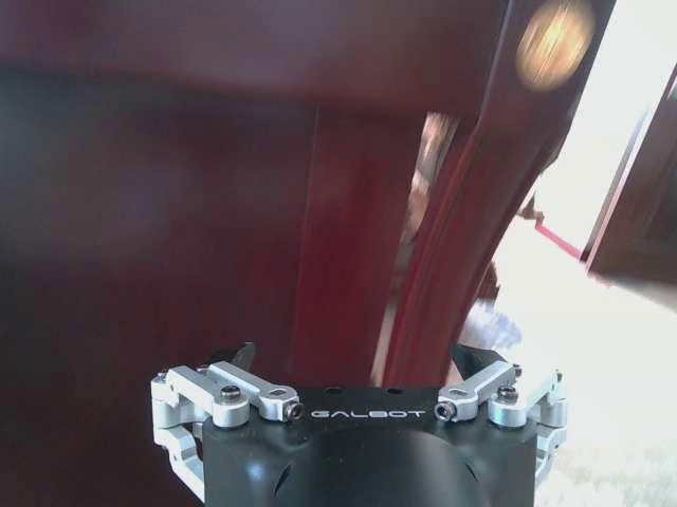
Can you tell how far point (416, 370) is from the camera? 18.0 in
